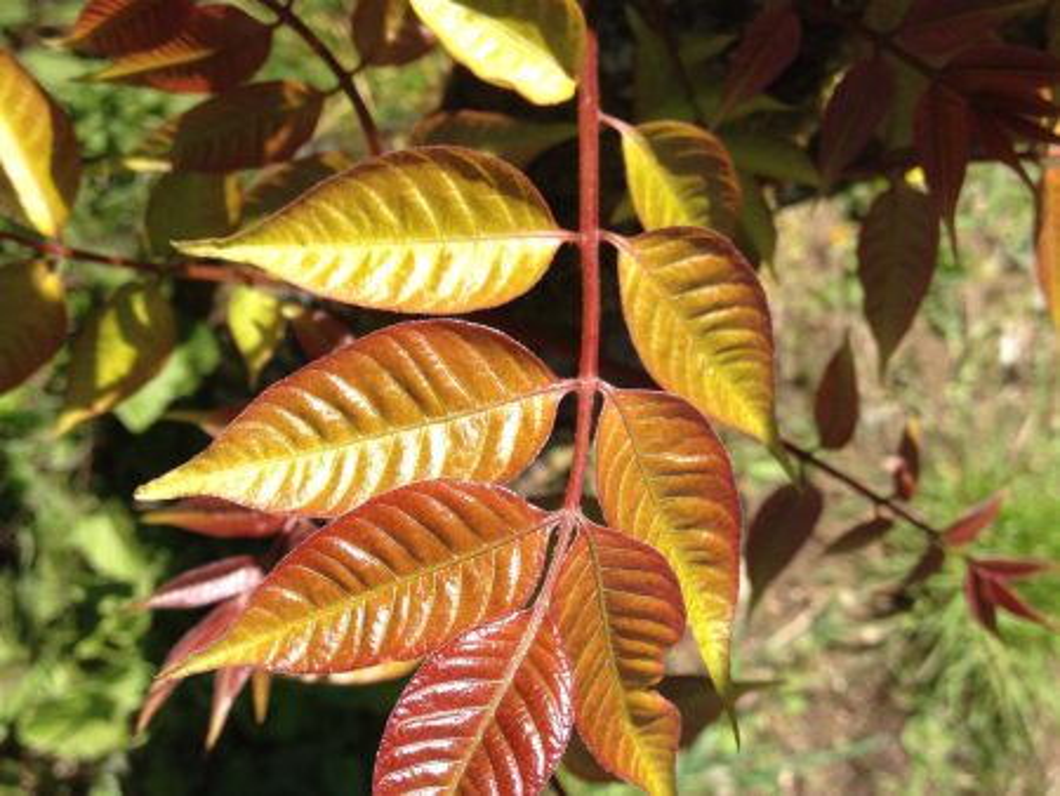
### How far off is the surface at column 425, row 363 from whoever took this picture (millimetres)?
About 319 mm

### I want to know how far the dark red leaf at column 208, row 582 is from the camera. I need it in millimetres.
About 460 mm

### How far does the camera sit from the pointed leaflet at column 382, row 420 (millimetres)?
About 316 mm

